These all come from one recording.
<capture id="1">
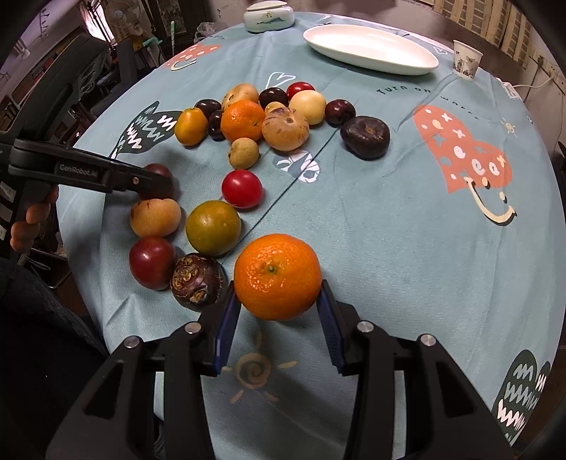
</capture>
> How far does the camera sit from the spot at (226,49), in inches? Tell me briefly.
Maybe 13.3 in.
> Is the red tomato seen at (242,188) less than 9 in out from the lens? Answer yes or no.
Yes
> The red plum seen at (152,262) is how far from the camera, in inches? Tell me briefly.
Close to 5.1 in.
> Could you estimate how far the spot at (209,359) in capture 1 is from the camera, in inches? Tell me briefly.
Roughly 2.5 in from the viewpoint.
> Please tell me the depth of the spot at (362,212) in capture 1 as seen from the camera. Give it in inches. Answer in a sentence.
The spot at (362,212) in capture 1 sits about 6.3 in away.
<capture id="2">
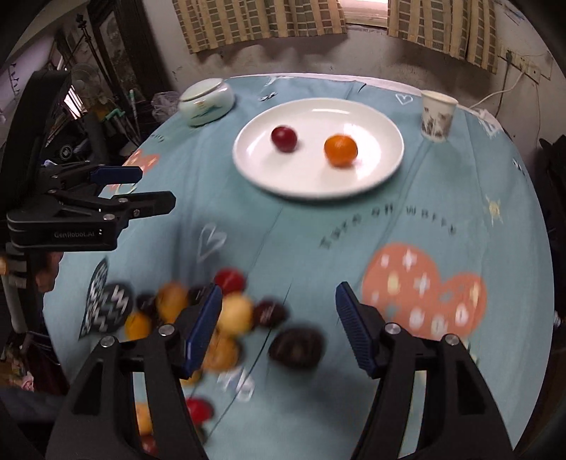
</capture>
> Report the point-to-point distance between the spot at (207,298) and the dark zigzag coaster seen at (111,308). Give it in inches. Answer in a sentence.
I get 10.4 in.
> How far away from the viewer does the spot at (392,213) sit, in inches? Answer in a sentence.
I'd say 9.2 in.
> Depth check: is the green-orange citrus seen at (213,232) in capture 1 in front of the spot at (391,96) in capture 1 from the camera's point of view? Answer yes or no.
Yes
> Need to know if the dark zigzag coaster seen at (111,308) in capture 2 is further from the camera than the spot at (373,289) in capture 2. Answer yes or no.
Yes
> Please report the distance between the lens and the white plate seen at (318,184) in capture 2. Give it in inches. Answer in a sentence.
That's 10.7 in.
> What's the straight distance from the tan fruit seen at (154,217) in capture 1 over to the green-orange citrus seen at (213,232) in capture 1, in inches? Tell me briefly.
Just about 2.1 in.
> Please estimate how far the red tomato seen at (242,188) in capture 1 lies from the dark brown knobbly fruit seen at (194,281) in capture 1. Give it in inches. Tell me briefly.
Around 2.9 in.
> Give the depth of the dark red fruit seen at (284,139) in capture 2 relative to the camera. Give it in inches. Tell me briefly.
Looks like 11.6 in.
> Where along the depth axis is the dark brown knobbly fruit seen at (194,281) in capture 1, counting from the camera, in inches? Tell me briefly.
5.2 in.
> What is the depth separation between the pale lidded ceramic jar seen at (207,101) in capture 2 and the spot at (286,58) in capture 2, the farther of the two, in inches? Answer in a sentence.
I'd say 17.9 in.
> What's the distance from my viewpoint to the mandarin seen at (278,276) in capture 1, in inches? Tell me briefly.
Roughly 3.8 in from the viewpoint.
